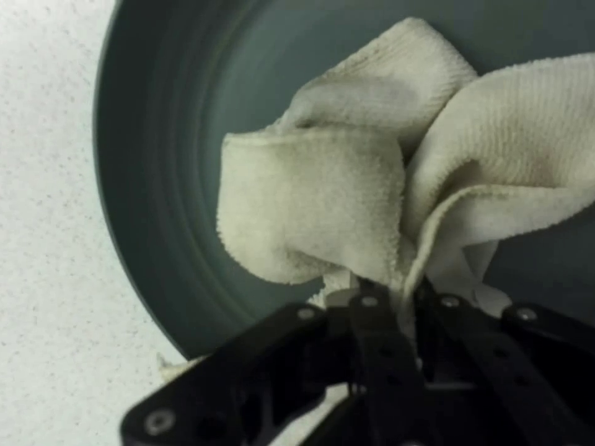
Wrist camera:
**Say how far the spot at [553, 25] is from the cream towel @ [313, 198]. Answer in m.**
about 0.109 m

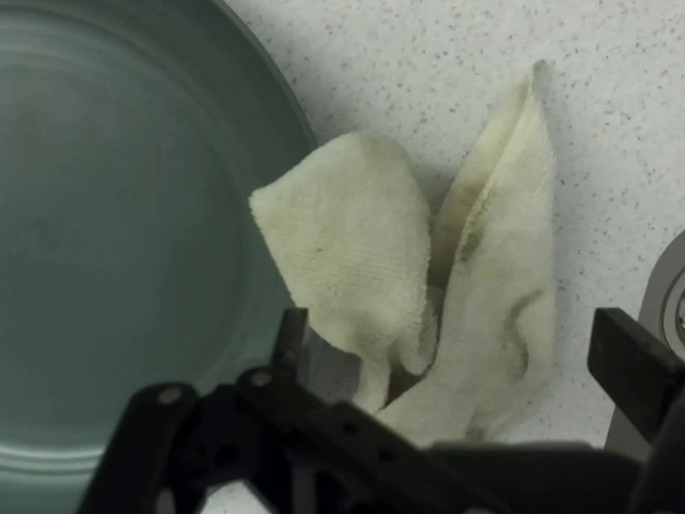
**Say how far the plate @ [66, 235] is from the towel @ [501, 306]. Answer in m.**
about 0.184 m

